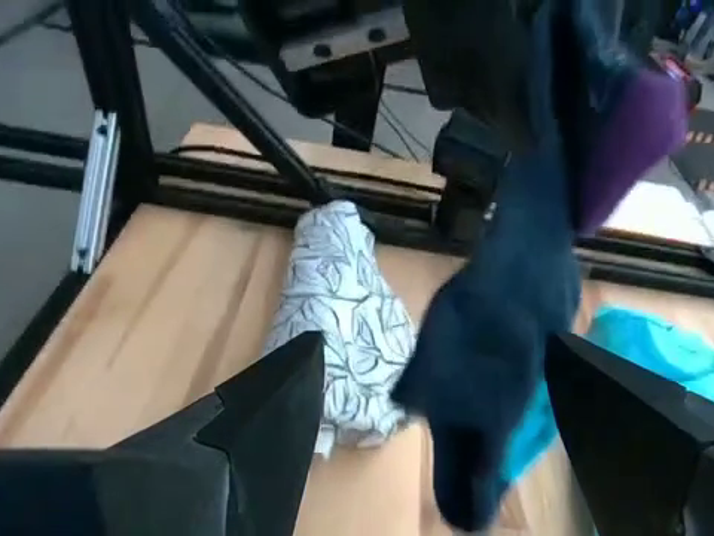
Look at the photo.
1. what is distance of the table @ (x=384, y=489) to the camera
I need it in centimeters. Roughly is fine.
36
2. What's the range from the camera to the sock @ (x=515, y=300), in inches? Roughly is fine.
4
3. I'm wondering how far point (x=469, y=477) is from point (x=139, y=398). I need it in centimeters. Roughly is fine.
34
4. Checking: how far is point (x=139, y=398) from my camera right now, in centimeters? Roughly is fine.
39
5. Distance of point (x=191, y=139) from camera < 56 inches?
Yes
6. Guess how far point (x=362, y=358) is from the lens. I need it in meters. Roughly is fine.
0.41
